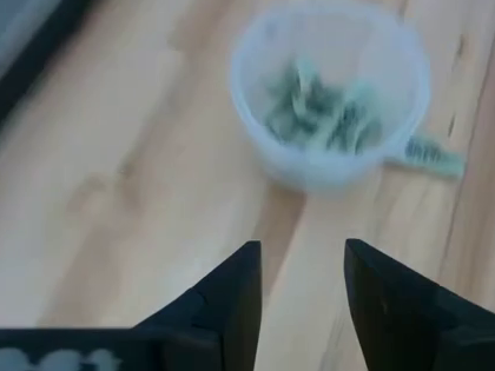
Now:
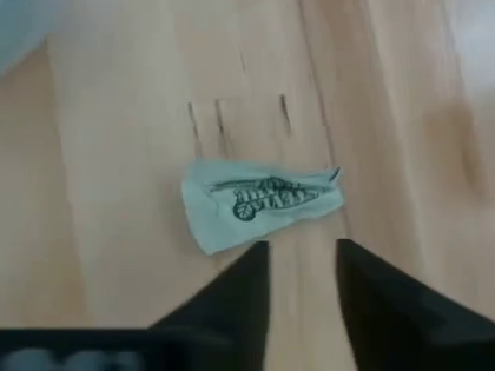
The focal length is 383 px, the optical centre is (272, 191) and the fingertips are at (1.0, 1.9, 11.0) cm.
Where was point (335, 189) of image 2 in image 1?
[461, 164]
